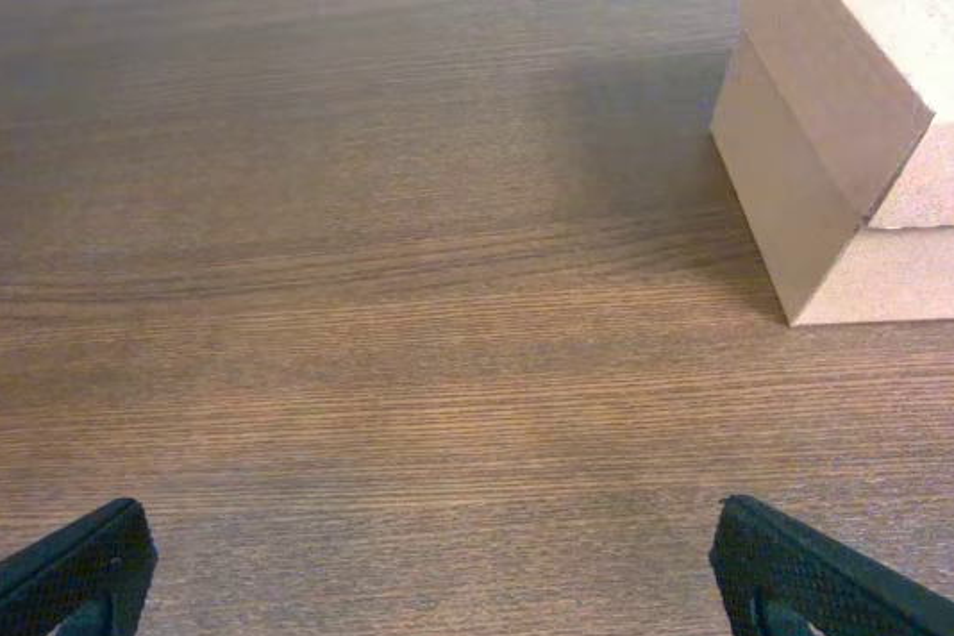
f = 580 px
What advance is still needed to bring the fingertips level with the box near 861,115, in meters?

0.124 meters

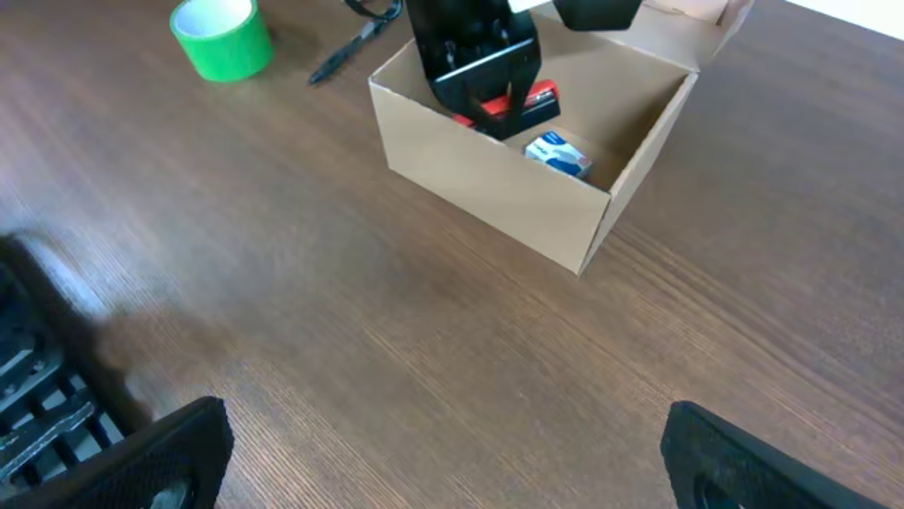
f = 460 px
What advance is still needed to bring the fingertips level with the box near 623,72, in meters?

0.307 meters

